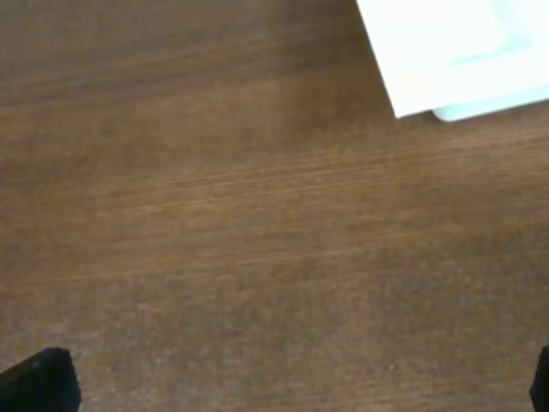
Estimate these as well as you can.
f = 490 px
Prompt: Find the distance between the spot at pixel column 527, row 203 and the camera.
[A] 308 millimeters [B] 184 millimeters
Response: [B] 184 millimeters

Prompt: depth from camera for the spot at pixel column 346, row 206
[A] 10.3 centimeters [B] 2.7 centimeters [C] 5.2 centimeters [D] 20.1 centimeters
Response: [D] 20.1 centimeters

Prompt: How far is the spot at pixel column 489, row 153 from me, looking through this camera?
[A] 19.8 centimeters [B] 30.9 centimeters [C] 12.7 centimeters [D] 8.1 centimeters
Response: [A] 19.8 centimeters

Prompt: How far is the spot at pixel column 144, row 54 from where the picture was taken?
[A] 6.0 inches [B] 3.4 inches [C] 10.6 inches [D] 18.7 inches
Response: [C] 10.6 inches

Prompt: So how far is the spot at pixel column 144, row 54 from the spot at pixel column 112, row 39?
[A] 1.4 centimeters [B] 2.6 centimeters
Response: [B] 2.6 centimeters

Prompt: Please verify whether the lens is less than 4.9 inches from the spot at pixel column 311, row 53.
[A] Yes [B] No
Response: [B] No

